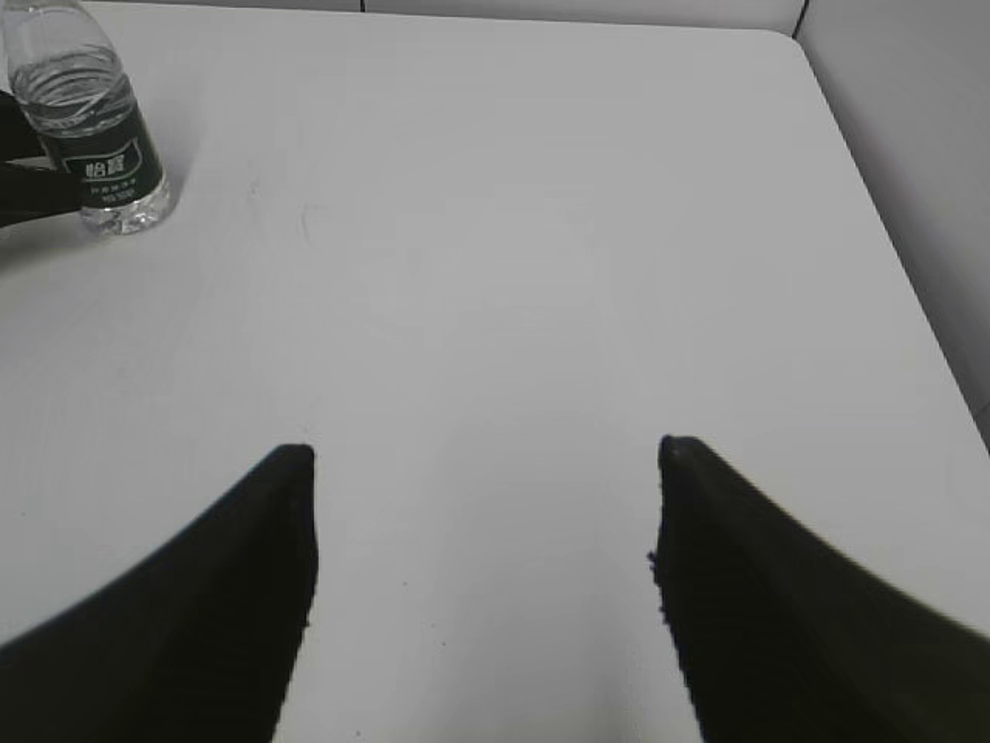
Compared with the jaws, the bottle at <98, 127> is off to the left.
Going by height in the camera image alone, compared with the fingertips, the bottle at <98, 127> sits higher.
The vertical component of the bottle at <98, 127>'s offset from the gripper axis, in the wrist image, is 0.6 centimeters up.
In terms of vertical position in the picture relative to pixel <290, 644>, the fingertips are further up.
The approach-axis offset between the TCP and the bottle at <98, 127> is 34.3 centimeters.
